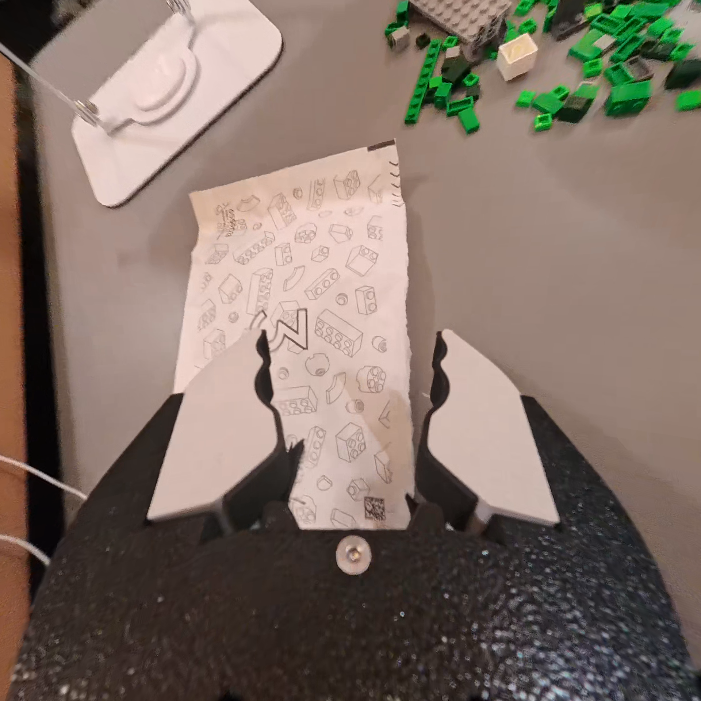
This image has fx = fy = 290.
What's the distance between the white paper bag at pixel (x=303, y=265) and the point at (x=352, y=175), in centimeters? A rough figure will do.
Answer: approx. 7 cm
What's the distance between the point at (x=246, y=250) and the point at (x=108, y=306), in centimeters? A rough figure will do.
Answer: approx. 15 cm
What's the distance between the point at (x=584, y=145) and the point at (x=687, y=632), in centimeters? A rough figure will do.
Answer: approx. 23 cm
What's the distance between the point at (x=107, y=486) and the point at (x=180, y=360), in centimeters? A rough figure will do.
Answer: approx. 15 cm
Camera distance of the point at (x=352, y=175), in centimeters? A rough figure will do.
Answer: approx. 19 cm
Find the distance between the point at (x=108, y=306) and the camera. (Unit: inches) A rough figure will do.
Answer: approx. 10 in
